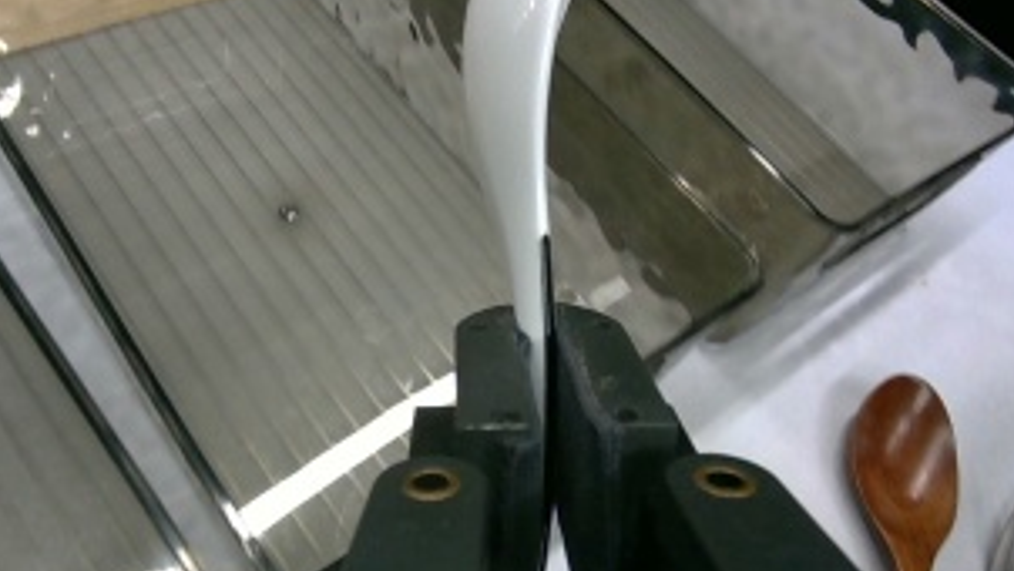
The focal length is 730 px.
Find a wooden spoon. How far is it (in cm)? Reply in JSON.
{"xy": [901, 438], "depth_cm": 25.9}
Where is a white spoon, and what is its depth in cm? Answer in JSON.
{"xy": [512, 146], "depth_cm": 9.7}
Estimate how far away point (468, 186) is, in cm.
29.5
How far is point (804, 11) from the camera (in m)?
0.35
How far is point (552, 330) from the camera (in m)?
0.10
